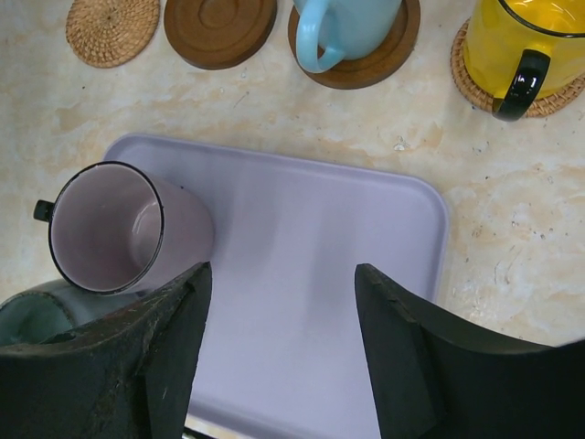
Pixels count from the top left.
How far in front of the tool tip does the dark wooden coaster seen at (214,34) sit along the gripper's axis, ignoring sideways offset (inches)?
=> 10.2
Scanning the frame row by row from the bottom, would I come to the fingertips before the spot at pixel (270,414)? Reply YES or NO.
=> NO.
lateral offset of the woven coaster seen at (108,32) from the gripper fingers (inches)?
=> 7.1 left
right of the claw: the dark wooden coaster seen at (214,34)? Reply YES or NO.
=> NO.
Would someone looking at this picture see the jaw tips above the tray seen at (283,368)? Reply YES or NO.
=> YES.
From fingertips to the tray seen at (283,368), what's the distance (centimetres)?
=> 16.3
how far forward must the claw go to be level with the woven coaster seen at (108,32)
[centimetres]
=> 29.6
